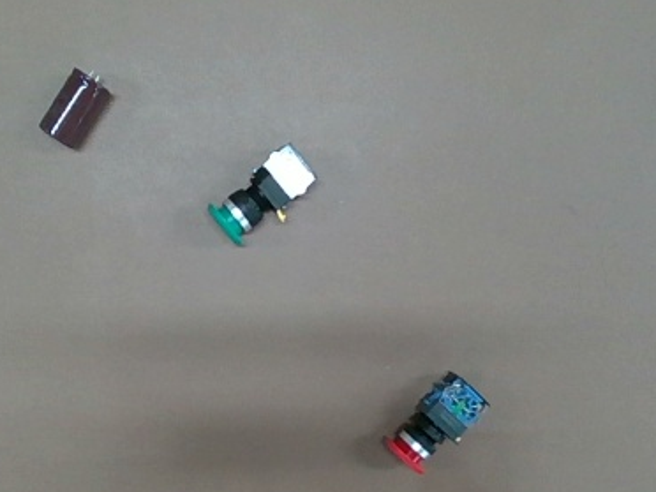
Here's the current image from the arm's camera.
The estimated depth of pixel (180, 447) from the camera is 53.0 centimetres.
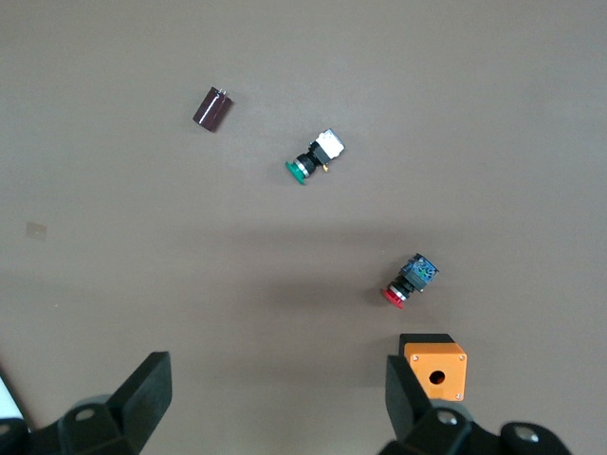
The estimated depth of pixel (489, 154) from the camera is 50.9 centimetres.
